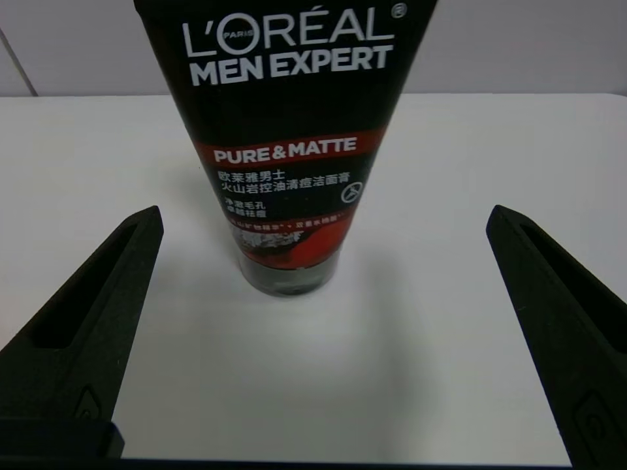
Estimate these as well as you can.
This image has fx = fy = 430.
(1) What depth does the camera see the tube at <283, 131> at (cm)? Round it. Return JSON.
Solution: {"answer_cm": 12}
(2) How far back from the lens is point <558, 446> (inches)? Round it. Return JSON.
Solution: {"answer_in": 7}
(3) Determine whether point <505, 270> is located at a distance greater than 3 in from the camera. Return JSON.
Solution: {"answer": true}
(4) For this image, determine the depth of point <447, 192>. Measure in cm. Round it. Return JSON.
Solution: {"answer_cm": 25}
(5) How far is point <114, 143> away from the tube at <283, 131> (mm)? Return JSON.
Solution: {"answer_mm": 184}
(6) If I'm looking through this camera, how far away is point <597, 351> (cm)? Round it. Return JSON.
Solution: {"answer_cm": 7}
